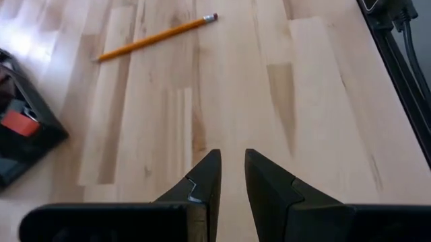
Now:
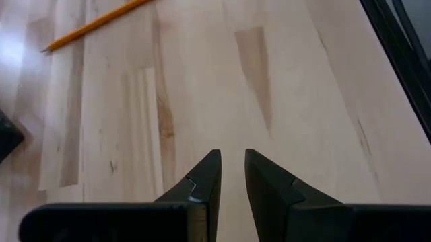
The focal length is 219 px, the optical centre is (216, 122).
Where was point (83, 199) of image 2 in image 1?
[117, 198]
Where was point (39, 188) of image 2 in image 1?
[78, 184]
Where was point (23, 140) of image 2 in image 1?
[67, 138]
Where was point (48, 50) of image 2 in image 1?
[97, 61]
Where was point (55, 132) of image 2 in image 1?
[97, 135]
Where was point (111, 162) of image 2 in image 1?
[146, 167]
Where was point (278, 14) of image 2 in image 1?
[306, 54]
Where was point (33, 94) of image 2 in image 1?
[80, 98]
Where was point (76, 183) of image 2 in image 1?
[112, 182]
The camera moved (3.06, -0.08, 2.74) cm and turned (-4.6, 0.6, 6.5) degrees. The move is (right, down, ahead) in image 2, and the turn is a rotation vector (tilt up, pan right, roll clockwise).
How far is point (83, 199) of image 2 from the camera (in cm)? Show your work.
In image 1: (117, 198)
Lens distortion: small
Without the rotation = (117, 198) rotated by (4.6, -0.6, -6.5) degrees = (125, 190)
Parallax in x = 125 - 83 = 42 px
Pixels from centre = 125 - 216 = -91 px
Depth = (focal length * move right - pixels from centre * move ahead) / parallax = (219 * 3.06 - (-91) * 2.74) / 42 = (670.14 - (-249.34)) / 42 = 919.48 / 42 = 21.9 cm
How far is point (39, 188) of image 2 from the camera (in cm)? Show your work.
In image 1: (78, 184)
Lens distortion: small
Without the rotation = (78, 184) rotated by (4.6, -0.6, -6.5) degrees = (85, 181)
Parallax in x = 85 - 39 = 46 px
Pixels from centre = 85 - 216 = -131 px
Depth = (focal length * move right - pixels from centre * move ahead) / parallax = (219 * 3.06 - (-131) * 2.74) / 46 = (670.14 - (-358.94)) / 46 = 1029.08 / 46 = 22.4 cm
